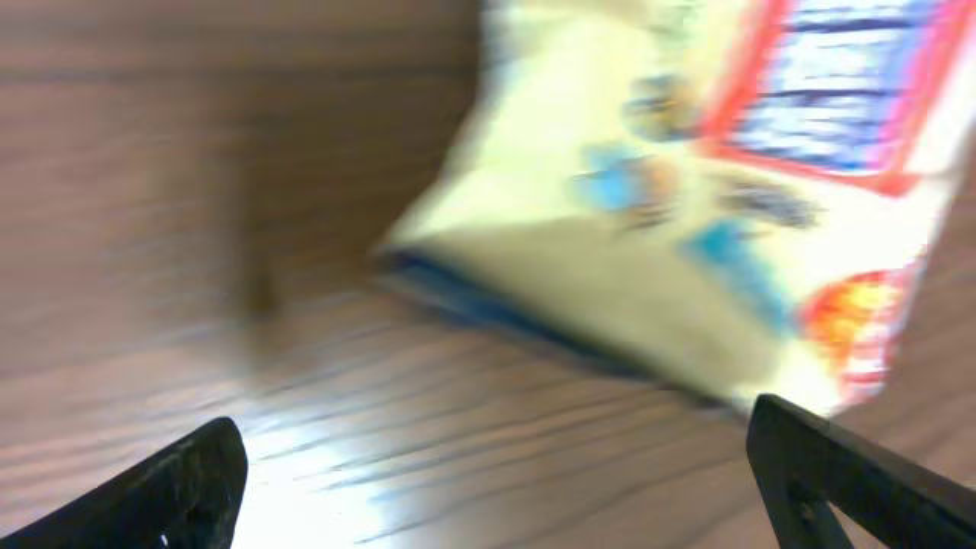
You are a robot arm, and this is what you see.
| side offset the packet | 5.5 cm right |
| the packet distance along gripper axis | 6.1 cm |
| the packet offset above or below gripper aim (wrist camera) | 3.0 cm up |
